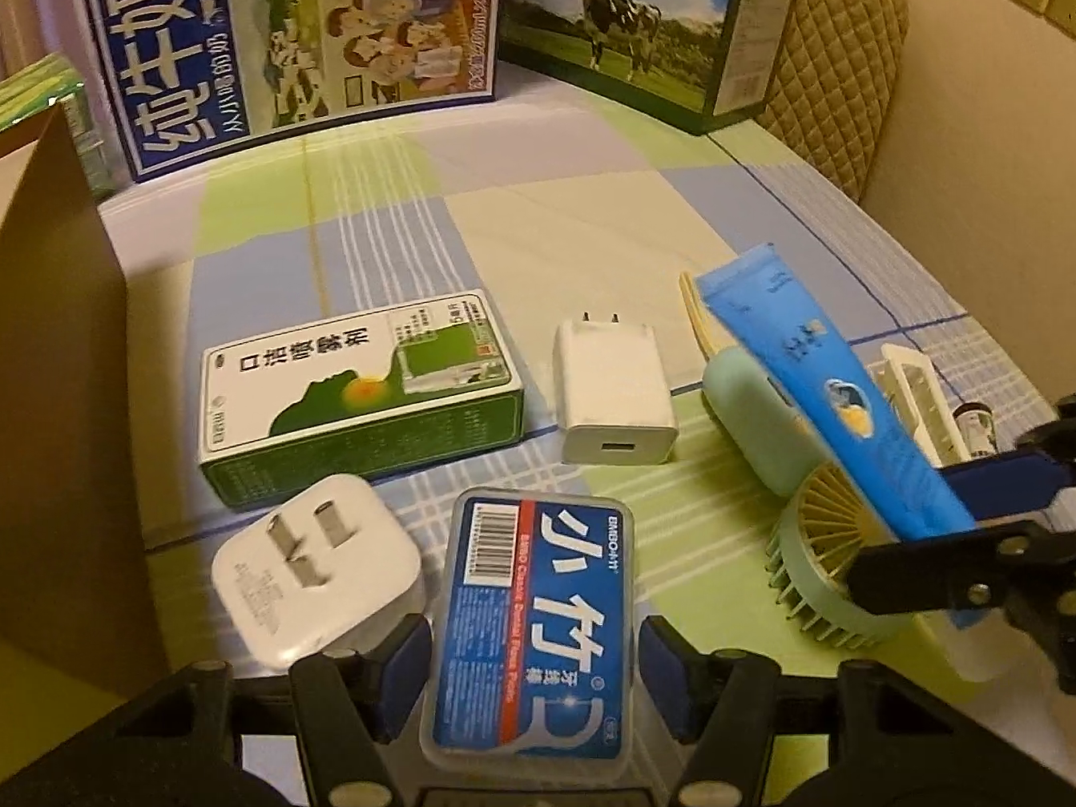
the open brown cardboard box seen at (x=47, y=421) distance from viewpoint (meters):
0.13
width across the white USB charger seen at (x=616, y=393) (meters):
0.04
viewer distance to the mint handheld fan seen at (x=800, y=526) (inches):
7
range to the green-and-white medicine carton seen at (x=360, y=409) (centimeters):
19
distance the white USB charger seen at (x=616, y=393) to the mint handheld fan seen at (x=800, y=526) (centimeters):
8
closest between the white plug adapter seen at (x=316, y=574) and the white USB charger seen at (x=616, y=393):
white plug adapter
